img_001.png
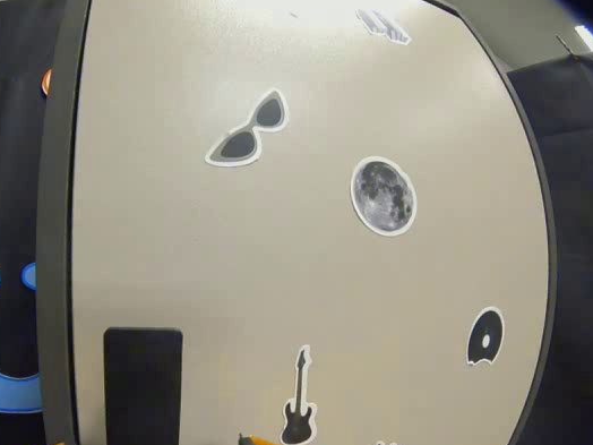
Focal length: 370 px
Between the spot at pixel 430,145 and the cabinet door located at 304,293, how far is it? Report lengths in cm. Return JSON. {"value_cm": 14.1}
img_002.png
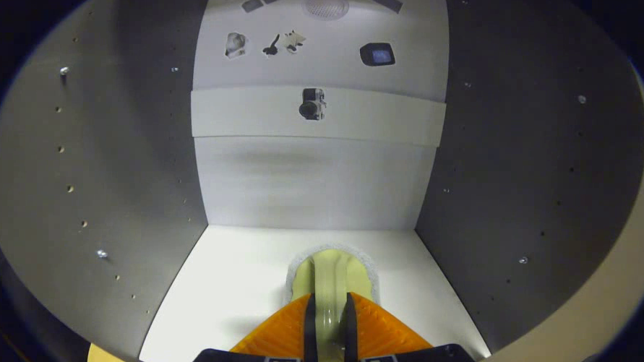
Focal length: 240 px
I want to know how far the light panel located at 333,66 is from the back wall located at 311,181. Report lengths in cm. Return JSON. {"value_cm": 17.9}
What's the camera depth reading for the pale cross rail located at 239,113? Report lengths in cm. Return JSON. {"value_cm": 27.8}
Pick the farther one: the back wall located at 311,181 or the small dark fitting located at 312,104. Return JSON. {"value": "back wall"}
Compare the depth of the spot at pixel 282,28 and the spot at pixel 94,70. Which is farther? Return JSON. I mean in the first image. {"value": "spot at pixel 282,28"}
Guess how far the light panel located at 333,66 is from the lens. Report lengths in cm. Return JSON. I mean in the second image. {"value_cm": 26.4}
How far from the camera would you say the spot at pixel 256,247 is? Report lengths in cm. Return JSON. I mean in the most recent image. {"value_cm": 29.5}
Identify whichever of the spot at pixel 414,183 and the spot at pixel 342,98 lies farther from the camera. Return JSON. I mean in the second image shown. {"value": "spot at pixel 414,183"}
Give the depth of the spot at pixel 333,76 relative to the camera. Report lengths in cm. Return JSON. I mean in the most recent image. {"value_cm": 27.0}
